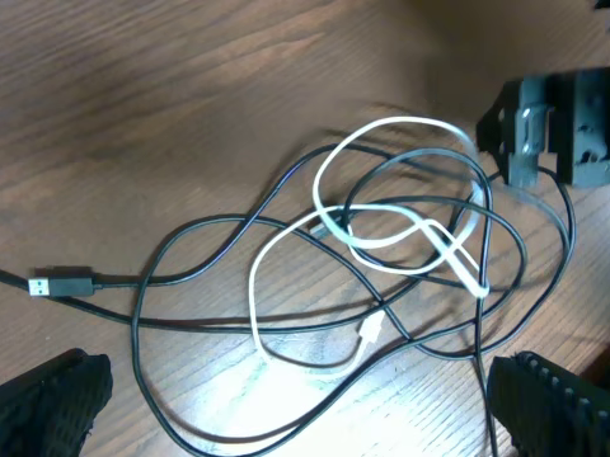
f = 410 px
Work out how far pixel (444, 187) is from the camera's viewpoint. Give it in cm. Answer: 35
Is distance camera to pixel (603, 98) smaller than 50 cm? True or false? Answer: true
Determine the distance from pixel (430, 90) to pixel (359, 141). Give it in cm. Answer: 8
Give me the range from the camera to pixel (271, 304). Give it in cm. Answer: 31
